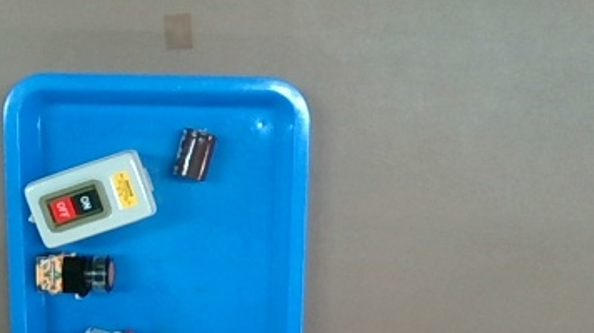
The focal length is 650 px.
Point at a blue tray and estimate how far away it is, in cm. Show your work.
Location: (207, 290)
Opposite edges: (9, 257), (304, 257)
Size in pixels = 304 − 9 = 295 px
True size ≈ 26.2 cm
Distance from the camera = focal length × true size ÷ size in pixels = 650 × 26.2 ÷ 295 = 57.7 cm
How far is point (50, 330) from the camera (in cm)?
61.2
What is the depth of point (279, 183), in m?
0.59
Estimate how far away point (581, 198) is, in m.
0.61
